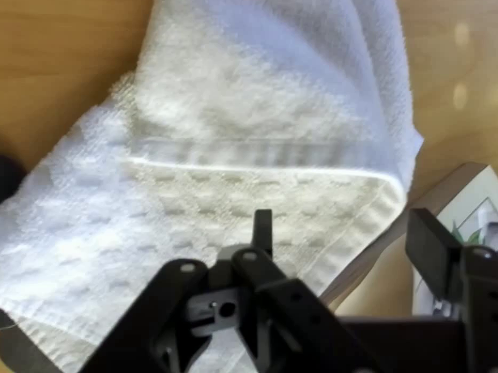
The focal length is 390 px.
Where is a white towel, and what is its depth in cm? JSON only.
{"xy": [248, 95], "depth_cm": 16.6}
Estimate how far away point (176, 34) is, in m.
0.17
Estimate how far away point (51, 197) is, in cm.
17.7
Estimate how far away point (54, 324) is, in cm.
18.7
